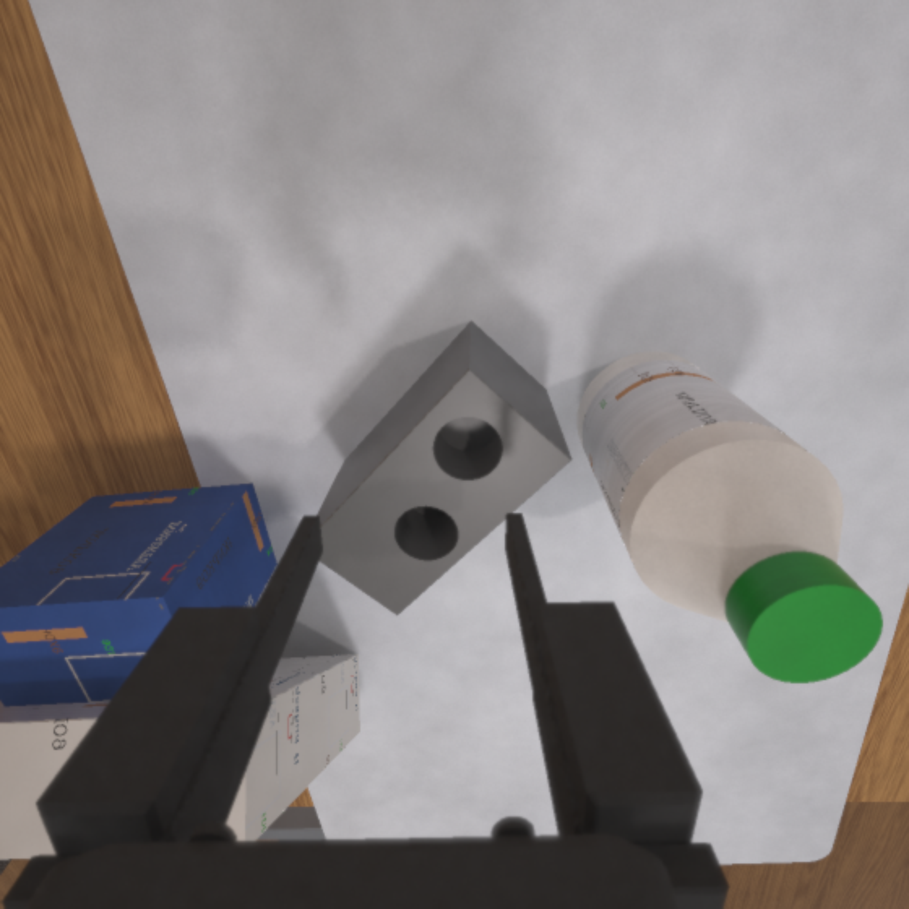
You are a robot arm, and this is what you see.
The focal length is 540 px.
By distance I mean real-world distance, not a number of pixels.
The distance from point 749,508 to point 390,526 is 115 mm.
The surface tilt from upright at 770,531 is 33 deg.
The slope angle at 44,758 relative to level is 38 deg.
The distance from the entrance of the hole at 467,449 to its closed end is 25 mm.
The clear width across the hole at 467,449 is 24 mm.
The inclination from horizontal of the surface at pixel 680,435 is 89 deg.
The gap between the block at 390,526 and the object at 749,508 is 17 mm.
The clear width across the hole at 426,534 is 24 mm.
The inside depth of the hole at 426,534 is 31 mm.
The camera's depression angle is 65 deg.
